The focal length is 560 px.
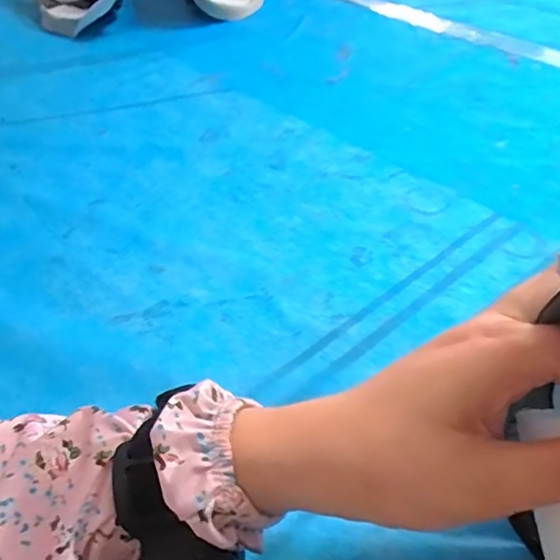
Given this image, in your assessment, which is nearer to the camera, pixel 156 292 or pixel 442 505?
pixel 442 505

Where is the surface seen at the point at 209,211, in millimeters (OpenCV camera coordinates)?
(-62, -60, 487)

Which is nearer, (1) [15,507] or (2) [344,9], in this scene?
(1) [15,507]

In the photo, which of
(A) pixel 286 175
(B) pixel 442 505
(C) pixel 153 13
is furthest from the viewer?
(C) pixel 153 13

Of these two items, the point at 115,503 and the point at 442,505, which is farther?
the point at 115,503

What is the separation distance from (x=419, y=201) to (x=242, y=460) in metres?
0.33

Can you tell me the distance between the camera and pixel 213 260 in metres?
0.44

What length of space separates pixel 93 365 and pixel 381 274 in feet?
0.71

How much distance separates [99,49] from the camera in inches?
30.40

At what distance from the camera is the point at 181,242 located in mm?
457

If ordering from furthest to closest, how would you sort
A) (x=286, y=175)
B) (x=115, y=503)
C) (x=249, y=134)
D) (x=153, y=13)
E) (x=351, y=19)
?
1. (x=153, y=13)
2. (x=351, y=19)
3. (x=249, y=134)
4. (x=286, y=175)
5. (x=115, y=503)

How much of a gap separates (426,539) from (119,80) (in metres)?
0.61

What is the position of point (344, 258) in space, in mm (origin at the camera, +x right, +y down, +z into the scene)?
(49, -17, 436)

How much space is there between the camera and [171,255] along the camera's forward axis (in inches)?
17.54

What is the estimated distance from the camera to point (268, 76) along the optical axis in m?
0.67

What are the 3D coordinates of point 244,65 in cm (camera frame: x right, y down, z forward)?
(-4.5, -26.9, 69.8)

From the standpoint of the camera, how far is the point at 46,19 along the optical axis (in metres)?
0.82

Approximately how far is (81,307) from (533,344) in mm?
316

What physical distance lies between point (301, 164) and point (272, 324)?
200 mm

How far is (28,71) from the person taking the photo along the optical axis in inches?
29.14

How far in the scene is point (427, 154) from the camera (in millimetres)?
542

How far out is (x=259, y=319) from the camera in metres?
0.39

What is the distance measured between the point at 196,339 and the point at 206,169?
0.698 ft
